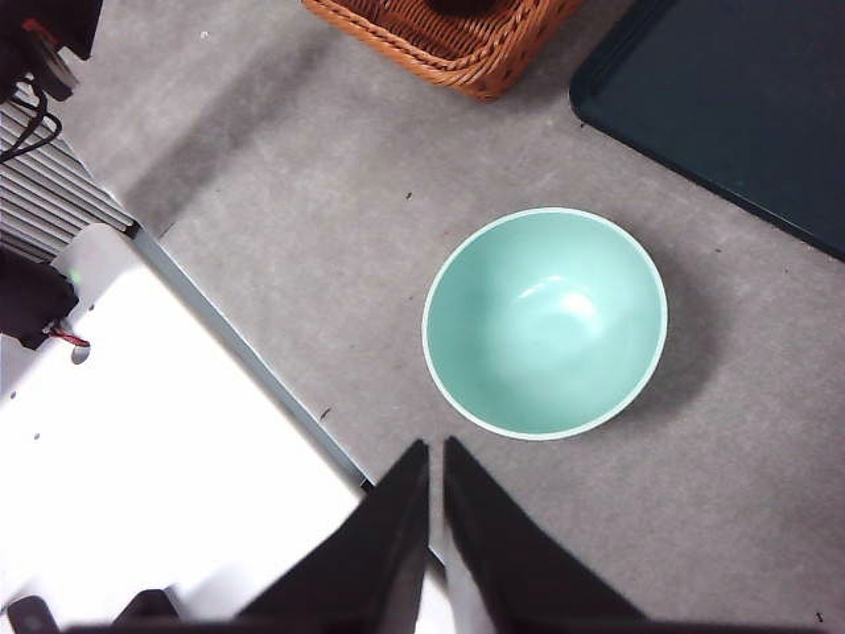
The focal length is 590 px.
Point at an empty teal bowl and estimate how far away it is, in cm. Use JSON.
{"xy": [544, 321], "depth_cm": 34.6}
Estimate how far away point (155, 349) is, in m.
0.445
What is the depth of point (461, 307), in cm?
32.9
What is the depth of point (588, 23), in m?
0.408
